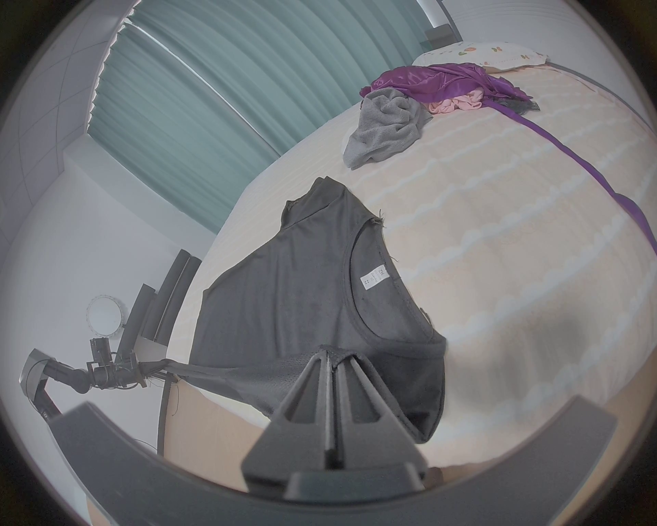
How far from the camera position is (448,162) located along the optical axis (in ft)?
0.727

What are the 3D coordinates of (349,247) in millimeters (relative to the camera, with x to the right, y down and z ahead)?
(29, -22, 244)

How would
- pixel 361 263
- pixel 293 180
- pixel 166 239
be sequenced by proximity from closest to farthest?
pixel 361 263 → pixel 293 180 → pixel 166 239

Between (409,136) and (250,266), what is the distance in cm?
46.2

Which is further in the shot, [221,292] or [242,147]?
[242,147]

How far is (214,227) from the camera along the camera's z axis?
232.8 centimetres

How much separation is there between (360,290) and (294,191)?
441 mm

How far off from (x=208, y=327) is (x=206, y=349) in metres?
0.071

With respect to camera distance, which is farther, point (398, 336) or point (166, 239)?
point (166, 239)

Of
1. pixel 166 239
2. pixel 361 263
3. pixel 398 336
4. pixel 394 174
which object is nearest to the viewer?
pixel 398 336

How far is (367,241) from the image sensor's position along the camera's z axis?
23.3 centimetres

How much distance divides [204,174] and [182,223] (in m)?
0.895

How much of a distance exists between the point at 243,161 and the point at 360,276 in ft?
6.269

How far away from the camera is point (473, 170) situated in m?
0.188

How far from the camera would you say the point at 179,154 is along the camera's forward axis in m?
1.392

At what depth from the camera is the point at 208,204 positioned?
1994 mm

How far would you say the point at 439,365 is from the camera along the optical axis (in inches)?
4.77

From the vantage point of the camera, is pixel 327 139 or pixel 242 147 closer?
pixel 327 139

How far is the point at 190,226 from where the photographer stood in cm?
213.8

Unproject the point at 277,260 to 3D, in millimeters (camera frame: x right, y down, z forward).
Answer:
(-105, -5, 357)

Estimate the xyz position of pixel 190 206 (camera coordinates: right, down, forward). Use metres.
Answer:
(-1.910, -0.779, 2.002)

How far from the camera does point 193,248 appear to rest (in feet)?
6.891

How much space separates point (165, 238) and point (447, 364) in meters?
2.825
